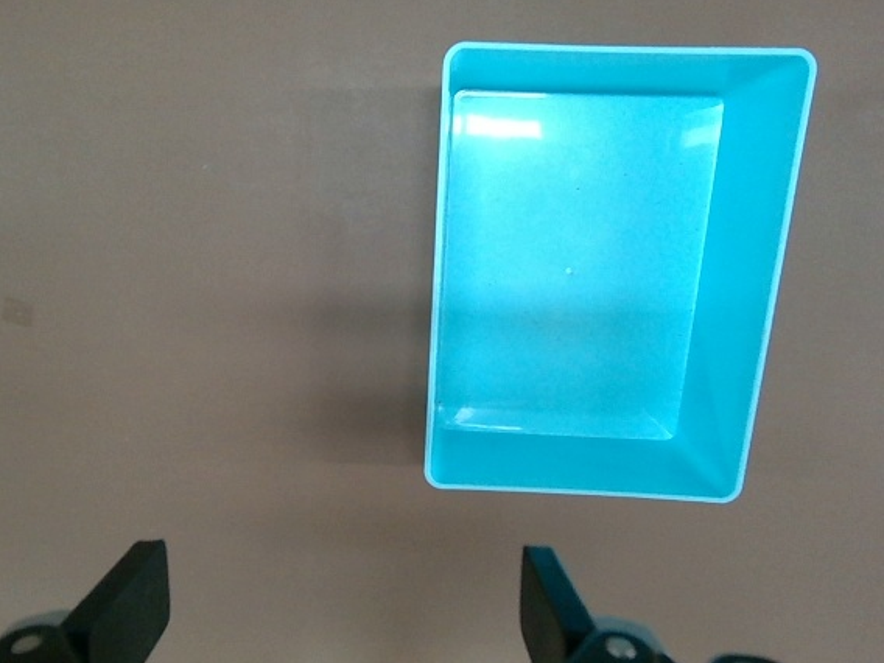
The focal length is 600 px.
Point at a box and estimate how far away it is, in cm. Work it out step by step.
Location: (766, 277)
Edge pixels: (607, 495), (630, 46)
Apparent size = √((630 - 607)² + (495 - 46)²) = 450 px
True size ≈ 31.7 cm
Depth = focal length · true size / apparent size = 600 · 31.7 / 450 = 42.3 cm
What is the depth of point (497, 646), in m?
0.605
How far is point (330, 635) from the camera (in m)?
0.614
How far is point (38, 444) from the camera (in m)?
0.590
